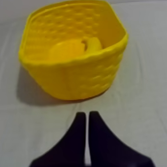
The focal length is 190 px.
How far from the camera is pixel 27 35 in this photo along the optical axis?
1.224ft

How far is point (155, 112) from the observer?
33.3 cm

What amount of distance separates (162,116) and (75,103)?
0.562ft

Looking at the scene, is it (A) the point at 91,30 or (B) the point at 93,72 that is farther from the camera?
(A) the point at 91,30

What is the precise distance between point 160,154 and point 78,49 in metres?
0.32

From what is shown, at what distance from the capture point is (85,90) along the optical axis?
1.129 ft

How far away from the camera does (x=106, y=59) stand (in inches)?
11.94

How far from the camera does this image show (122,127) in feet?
1.07

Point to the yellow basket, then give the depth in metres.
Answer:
(76, 75), 0.307 metres

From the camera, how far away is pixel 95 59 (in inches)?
11.48

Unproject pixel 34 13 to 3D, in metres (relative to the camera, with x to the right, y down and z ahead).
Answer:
(-0.113, -0.163, 0.411)

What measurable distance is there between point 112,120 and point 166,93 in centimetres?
12.8

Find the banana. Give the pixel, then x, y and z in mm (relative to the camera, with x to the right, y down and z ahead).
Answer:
[93, 44], at (24, -97, 462)

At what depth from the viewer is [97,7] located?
428 millimetres

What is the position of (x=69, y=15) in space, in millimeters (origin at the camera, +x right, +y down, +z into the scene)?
(-35, -169, 448)

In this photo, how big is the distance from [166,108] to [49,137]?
225 mm

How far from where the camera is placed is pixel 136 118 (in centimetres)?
33.3

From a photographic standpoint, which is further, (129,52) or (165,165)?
(129,52)

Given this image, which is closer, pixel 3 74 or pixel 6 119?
pixel 6 119
